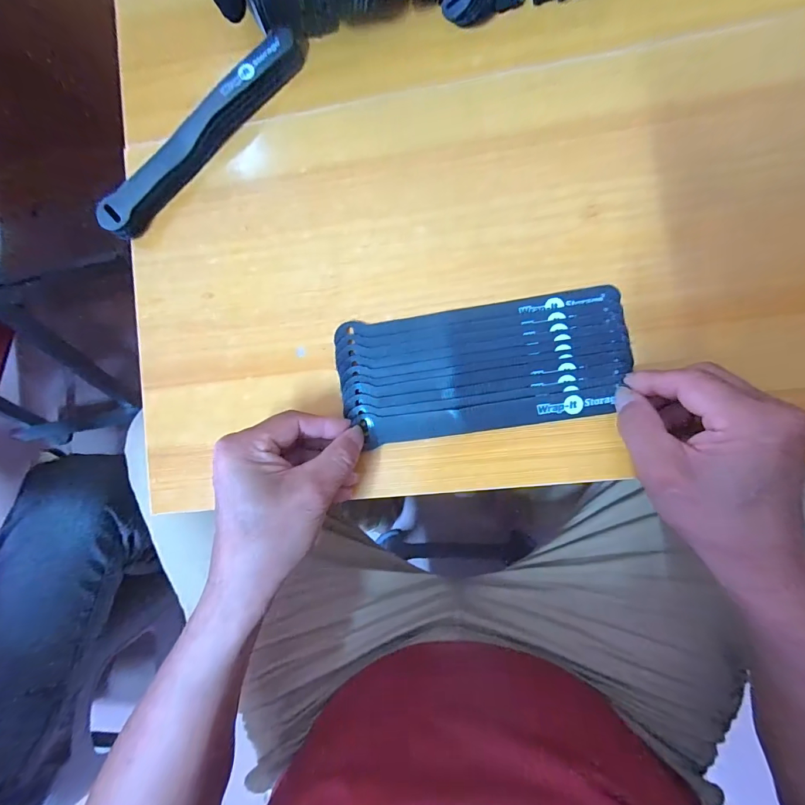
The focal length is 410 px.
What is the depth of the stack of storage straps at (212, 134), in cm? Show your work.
Endpoints: (108, 231), (300, 39)
Physical span ≈ 21.1 cm
Span in the image = √((300 − 108)² + (231 − 39)²) = 272 px
Depth = focal length × physical span ÷ span in the image = 410 × 21.1 ÷ 272 = 31.8 cm
